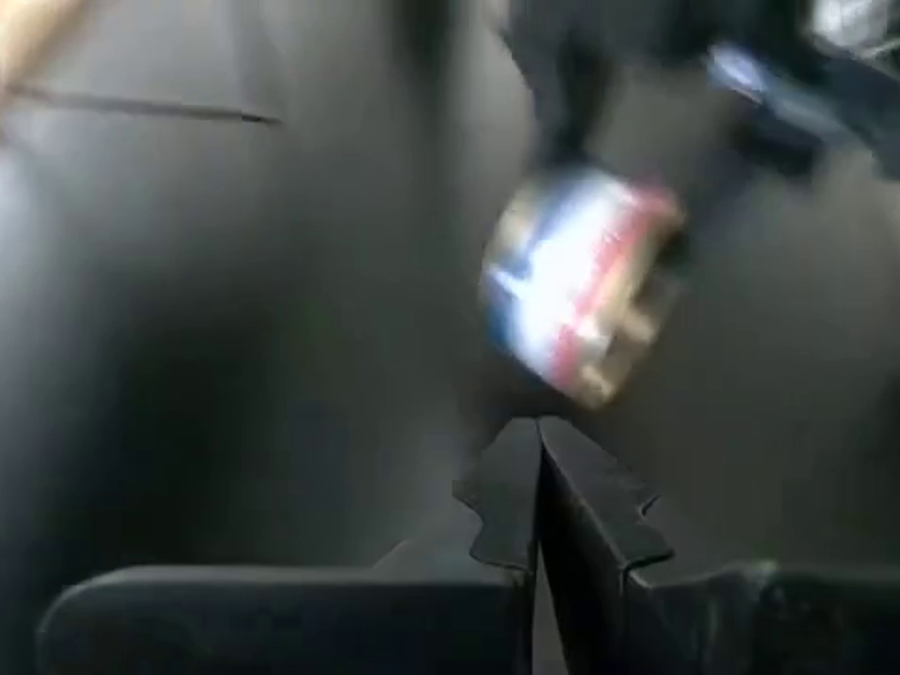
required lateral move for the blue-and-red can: right
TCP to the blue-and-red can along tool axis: 10.6 centimeters
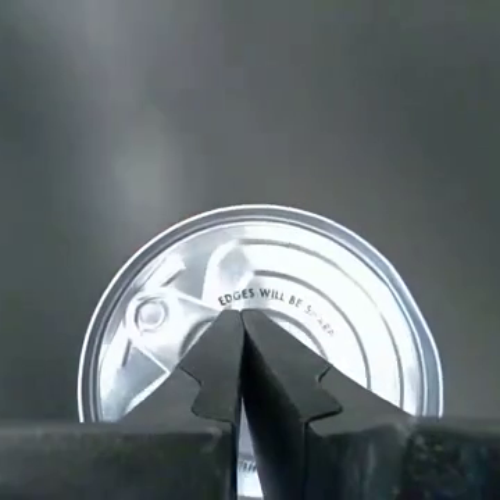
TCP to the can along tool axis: 2.8 centimeters
